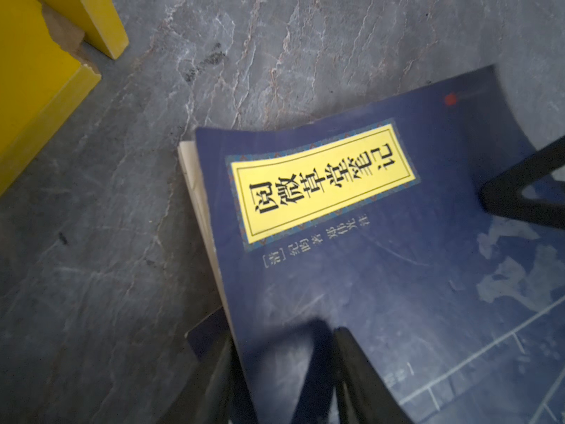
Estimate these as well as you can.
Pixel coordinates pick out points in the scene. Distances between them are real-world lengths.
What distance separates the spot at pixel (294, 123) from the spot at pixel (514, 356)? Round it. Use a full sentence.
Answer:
The estimated distance from the spot at pixel (514, 356) to the spot at pixel (294, 123) is 15 centimeters.
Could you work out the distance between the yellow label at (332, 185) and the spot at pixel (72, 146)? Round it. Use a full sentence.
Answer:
The actual distance between the yellow label at (332, 185) and the spot at pixel (72, 146) is close to 12 centimeters.
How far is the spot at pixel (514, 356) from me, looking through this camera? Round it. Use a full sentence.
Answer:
The camera sees the spot at pixel (514, 356) at a depth of 11 centimeters.
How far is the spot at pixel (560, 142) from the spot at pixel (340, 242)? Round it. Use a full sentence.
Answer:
Measured in 3D, the distance from the spot at pixel (560, 142) to the spot at pixel (340, 242) is 9 centimeters.
